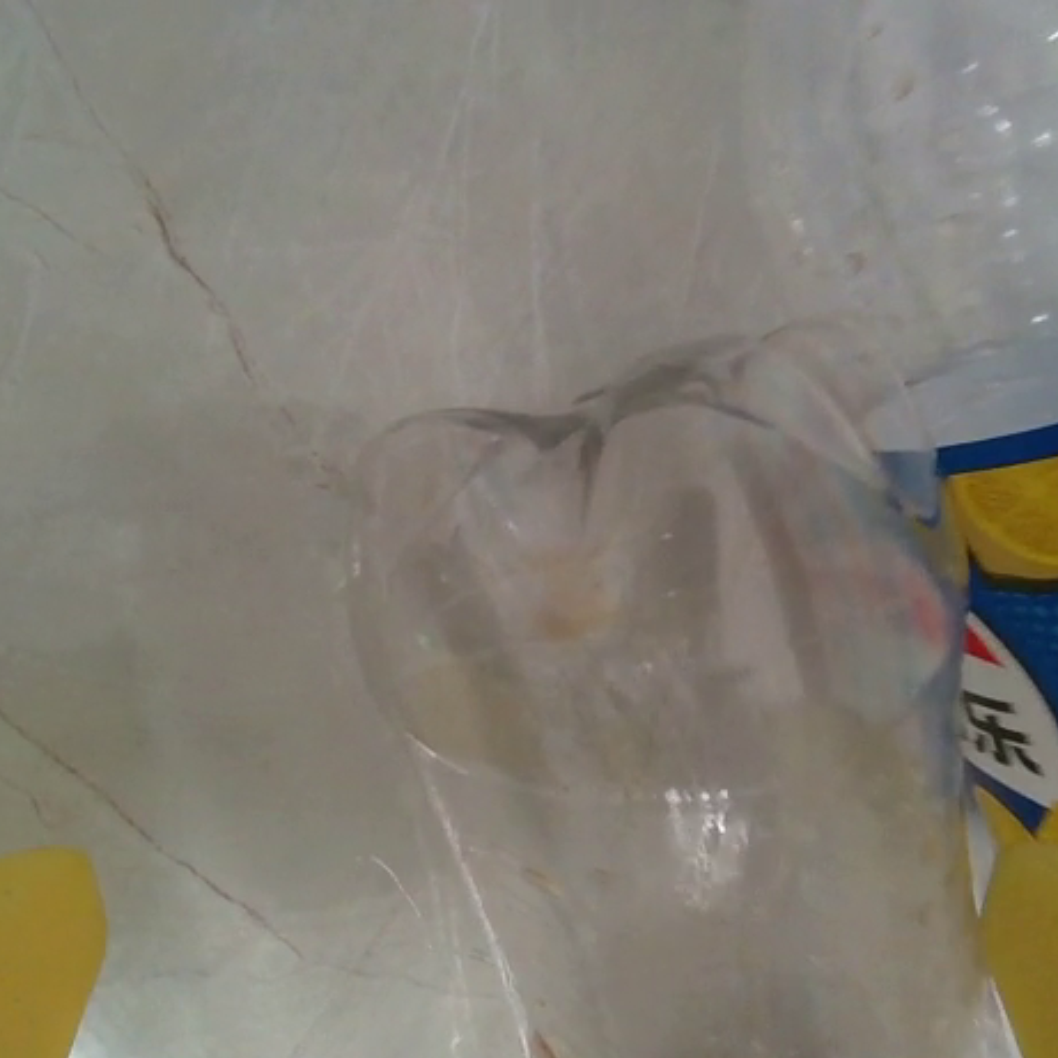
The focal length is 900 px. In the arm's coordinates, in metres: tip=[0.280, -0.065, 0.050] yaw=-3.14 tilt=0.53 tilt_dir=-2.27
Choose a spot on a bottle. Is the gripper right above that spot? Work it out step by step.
Bottle: at (1022, 184)
Where the gripper would land: (456, 799)
Error right in the picture ≈ 0.095 m
Error up in the picture ≈ 0.092 m
Picture right, in the arm's axes = (cos(yaw), sin(yaw)) = (cos(-3.14), sin(-3.14)) = (-1.000, -0.002)
Picture up, in the arm's axes = (-sin(yaw), cos(yaw)) = (0.002, -1.000)
Move = error right × picture right + error up × picture up = 0.095 × (-1.000, -0.002) + 0.092 × (0.002, -1.000) = (-0.095, -0.092) m
Goal = tip + move = (0.280, -0.065) + (-0.095, -0.092) = (0.185, -0.157) m
Length of the move = √((-0.095)² + (-0.092)²) = 0.132 m
Lined up (within 0.02 m)? 0.132 ≥ 0.02, so no
